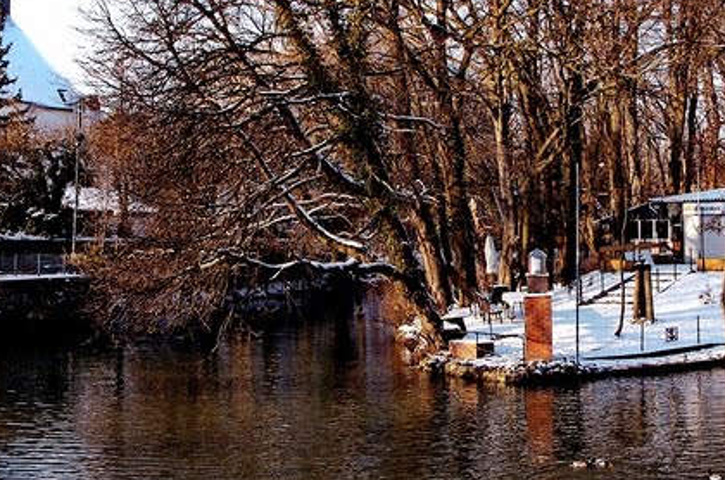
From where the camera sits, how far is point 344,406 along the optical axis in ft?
74.6

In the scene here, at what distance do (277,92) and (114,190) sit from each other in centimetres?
1567

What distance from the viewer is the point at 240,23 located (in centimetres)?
2985

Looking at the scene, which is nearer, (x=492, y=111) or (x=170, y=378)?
(x=170, y=378)

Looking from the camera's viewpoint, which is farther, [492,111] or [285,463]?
[492,111]

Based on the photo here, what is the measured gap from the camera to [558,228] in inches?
1467

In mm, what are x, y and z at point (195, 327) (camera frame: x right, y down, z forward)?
(-4591, 2425, 36913)

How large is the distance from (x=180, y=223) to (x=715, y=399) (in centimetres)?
1274

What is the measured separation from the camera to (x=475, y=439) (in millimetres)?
19140

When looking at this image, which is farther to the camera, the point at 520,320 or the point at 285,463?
the point at 520,320

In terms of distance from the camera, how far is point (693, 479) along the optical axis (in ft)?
51.6

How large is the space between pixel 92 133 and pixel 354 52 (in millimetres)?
22495

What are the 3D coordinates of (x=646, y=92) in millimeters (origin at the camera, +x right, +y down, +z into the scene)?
(7644, -3993, 33458)

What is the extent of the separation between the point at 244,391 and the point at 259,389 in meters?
0.32

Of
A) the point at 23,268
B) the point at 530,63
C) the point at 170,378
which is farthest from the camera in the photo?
the point at 23,268

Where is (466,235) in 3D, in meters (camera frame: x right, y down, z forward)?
(2.68, -0.11, 32.44)

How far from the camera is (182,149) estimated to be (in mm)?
27749

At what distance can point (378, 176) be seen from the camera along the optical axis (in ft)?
95.4

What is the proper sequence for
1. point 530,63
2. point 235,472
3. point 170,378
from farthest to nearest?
point 530,63
point 170,378
point 235,472

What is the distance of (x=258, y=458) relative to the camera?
1832 cm

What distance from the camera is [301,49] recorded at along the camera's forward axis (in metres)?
29.3

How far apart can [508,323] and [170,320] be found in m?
7.58

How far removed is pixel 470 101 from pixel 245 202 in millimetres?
8982
